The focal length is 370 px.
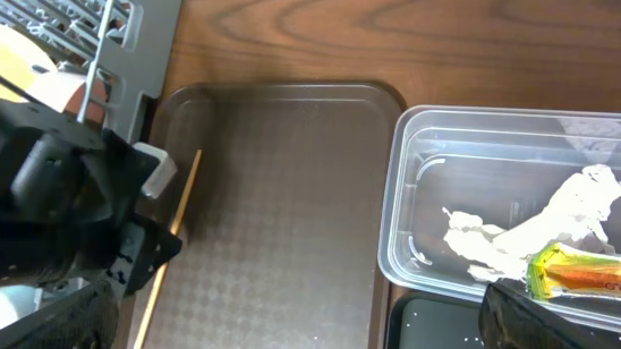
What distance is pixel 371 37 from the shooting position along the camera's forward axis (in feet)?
1.35

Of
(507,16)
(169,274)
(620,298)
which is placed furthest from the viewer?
(169,274)

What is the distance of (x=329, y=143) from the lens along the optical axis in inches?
15.58

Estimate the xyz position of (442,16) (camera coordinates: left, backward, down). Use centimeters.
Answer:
(-13.9, -39.5, -16.6)

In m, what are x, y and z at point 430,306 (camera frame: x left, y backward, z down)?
(-0.108, -0.336, 0.120)

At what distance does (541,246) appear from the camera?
29.7cm

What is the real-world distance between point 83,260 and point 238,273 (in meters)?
0.16

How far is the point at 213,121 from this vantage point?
0.44 m

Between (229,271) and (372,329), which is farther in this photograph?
(229,271)

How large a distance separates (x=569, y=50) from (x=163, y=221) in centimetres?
45.8

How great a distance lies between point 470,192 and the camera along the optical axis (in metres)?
0.35

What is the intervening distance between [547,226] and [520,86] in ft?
0.46

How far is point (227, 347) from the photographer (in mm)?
376

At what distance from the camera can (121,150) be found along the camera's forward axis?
314 mm

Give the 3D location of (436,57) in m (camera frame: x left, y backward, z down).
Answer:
(-0.130, -0.387, -0.121)

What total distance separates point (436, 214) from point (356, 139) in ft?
0.36

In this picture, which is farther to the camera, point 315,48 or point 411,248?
point 315,48

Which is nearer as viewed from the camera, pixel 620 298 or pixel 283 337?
pixel 620 298

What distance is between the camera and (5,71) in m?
0.42

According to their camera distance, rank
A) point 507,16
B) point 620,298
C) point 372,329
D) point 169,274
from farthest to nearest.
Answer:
point 169,274 > point 507,16 > point 372,329 > point 620,298

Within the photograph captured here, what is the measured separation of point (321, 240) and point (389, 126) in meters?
0.14

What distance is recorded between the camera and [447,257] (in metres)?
0.34

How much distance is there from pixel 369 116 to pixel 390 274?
18.7cm
